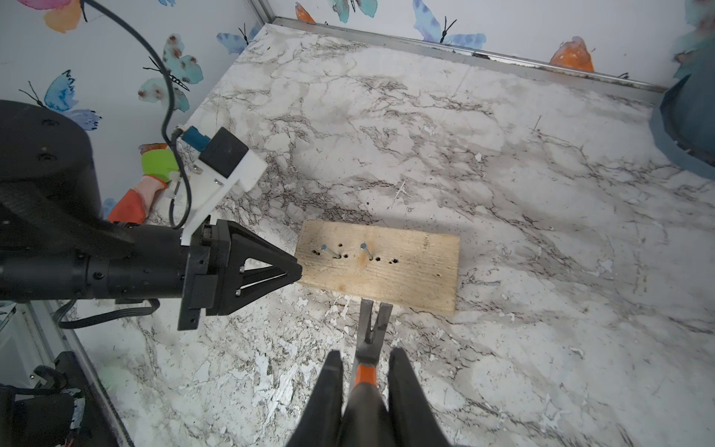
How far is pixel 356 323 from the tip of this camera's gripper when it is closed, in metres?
0.23

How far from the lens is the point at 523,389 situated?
25.0cm

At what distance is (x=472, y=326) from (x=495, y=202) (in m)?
0.15

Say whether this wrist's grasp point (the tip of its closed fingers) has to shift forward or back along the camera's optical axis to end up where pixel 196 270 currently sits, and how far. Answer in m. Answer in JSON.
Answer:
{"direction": "forward", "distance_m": 0.089}

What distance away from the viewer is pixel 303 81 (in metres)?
0.50

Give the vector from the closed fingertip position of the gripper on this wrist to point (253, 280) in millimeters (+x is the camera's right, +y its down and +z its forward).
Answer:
(-97, -1, 132)

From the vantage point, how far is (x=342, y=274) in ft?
0.98

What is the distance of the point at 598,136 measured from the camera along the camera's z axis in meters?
0.31

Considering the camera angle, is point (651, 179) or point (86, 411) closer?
point (651, 179)

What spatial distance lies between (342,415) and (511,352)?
0.27 m

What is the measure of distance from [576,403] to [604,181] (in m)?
0.23

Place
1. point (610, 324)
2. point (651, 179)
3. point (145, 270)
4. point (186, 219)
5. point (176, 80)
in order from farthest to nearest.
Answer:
point (176, 80)
point (651, 179)
point (610, 324)
point (186, 219)
point (145, 270)

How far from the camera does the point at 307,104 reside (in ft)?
1.56

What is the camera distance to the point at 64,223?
0.416 feet

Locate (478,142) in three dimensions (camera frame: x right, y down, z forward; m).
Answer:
(0.169, -0.105, 0.354)

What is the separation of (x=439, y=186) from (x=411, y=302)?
16.0 centimetres

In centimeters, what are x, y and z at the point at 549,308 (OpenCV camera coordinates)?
(20.2, 8.6, 26.7)

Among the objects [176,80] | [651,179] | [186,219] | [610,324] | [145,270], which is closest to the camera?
[145,270]

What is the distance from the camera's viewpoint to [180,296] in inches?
7.76

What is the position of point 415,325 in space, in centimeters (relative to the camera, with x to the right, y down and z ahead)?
(6.6, 11.4, 29.5)

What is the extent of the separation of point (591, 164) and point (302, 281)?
377 millimetres

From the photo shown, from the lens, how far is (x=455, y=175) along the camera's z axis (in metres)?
0.35

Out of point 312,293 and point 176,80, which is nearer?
point 312,293

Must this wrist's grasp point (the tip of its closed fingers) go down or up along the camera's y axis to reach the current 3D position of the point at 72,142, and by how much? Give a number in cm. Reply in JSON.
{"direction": "up", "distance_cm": 8.9}

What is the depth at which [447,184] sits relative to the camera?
34.4 centimetres

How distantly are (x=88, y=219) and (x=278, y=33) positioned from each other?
2.004 ft

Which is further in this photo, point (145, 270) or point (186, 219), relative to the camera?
point (186, 219)
